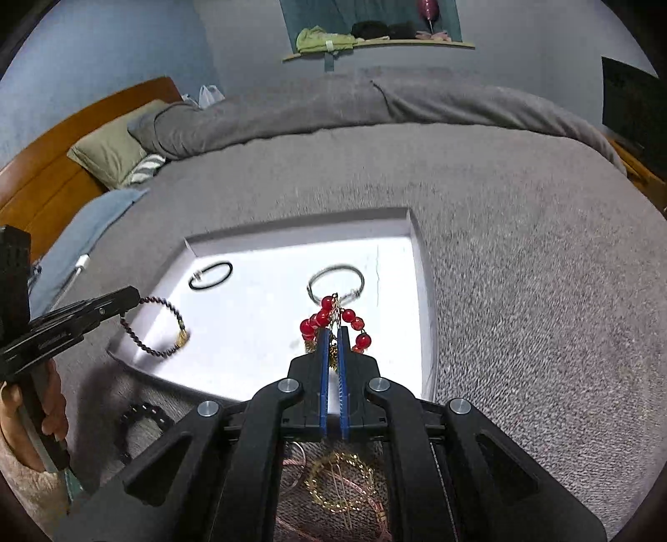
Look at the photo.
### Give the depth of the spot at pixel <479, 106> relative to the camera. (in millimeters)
483

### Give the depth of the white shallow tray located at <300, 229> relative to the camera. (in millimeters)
272

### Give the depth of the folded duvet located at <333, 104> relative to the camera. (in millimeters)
617

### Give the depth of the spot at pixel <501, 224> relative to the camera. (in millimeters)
238

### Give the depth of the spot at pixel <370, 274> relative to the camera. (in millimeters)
228

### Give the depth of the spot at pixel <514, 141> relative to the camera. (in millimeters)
410

